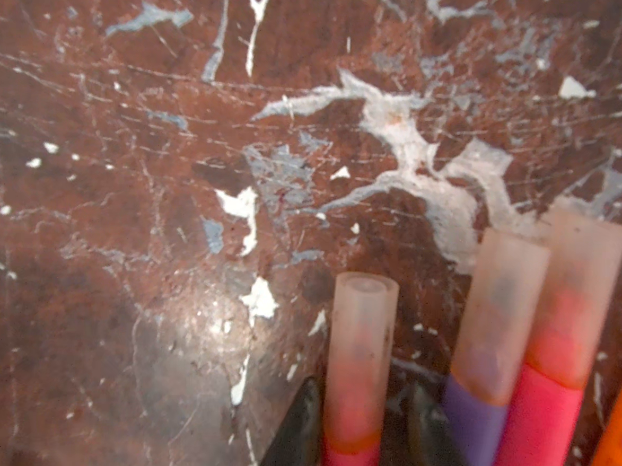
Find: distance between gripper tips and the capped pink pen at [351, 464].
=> 1.4 cm in a straight line.
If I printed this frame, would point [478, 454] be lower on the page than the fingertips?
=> Yes.
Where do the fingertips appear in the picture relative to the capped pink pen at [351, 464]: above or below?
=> In the picture, the fingertips are above the capped pink pen at [351, 464].
